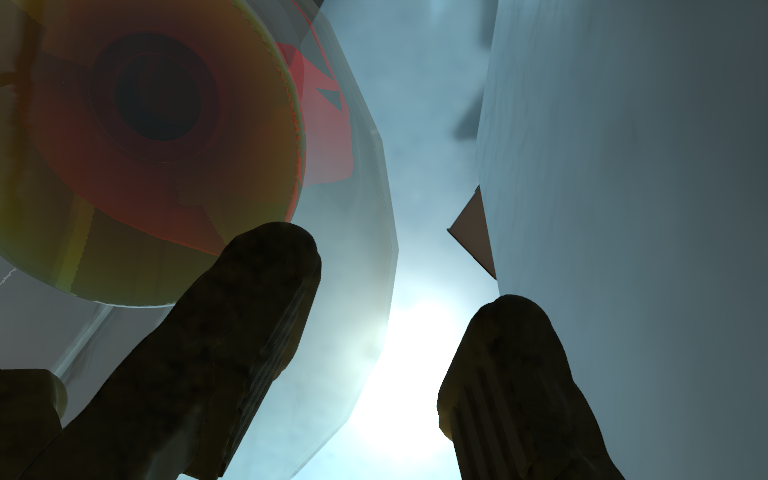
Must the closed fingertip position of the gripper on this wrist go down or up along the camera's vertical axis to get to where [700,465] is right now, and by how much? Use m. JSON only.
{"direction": "down", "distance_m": 0.027}

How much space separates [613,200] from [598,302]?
0.101 ft

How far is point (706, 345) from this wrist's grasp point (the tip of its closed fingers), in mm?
64

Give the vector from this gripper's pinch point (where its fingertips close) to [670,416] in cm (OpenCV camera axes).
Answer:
(6.2, 2.1, 1.9)

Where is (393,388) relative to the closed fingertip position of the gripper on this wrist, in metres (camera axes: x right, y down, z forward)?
(0.011, 0.155, 0.691)

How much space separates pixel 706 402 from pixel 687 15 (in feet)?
0.297

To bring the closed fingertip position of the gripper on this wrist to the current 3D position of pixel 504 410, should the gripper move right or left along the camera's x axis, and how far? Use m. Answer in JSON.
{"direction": "right", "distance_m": 0.019}

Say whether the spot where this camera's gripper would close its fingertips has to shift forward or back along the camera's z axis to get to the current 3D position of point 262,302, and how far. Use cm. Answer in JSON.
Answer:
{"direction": "back", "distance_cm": 2.6}

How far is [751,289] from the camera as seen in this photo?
0.126 meters

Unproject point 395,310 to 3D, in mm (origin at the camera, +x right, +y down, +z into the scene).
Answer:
(13, 77, 780)

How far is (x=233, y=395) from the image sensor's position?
9.6cm

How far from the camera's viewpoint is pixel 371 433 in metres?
0.857

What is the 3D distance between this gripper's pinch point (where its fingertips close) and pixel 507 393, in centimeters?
3.1

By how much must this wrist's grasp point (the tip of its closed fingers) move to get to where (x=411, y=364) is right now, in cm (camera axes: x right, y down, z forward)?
(3.1, 12.4, 67.5)

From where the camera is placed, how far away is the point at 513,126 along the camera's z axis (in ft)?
1.351

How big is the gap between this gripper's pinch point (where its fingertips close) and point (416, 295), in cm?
63.8

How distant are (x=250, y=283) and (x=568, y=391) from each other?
0.055 metres

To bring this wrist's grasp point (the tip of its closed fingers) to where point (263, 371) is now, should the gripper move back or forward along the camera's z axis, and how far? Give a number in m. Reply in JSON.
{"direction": "back", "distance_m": 0.029}

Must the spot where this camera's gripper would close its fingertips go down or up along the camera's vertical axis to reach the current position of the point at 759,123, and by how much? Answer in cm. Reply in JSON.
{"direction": "up", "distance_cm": 3.8}

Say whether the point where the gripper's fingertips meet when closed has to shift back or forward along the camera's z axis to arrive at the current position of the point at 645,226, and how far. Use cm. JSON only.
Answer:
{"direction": "forward", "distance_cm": 4.7}
